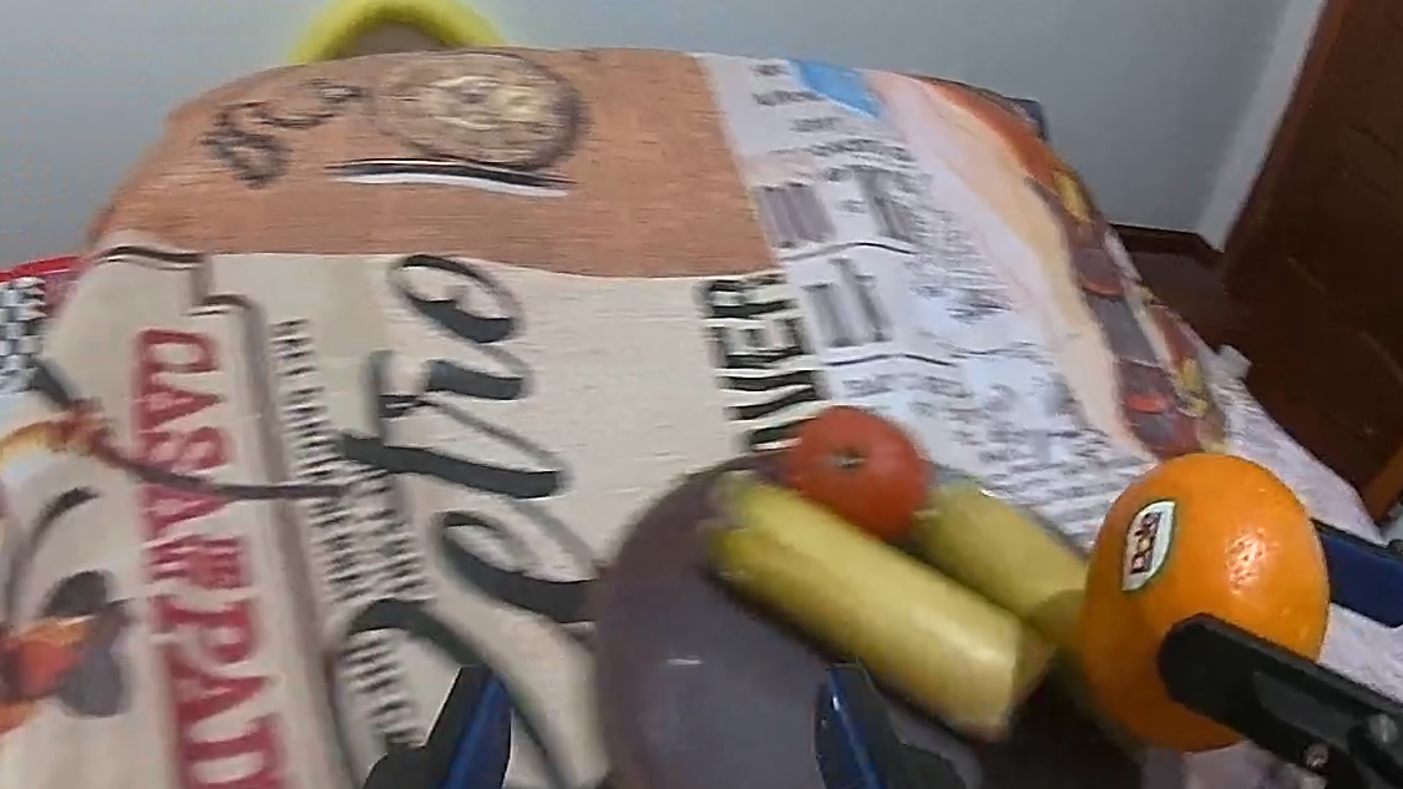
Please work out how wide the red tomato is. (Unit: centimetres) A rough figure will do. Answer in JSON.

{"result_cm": 5}

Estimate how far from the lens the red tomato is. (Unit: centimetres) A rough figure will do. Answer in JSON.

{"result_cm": 24}

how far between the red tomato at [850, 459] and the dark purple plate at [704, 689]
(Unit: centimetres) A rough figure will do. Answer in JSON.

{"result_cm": 9}

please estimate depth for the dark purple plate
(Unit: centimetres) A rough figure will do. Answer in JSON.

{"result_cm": 21}

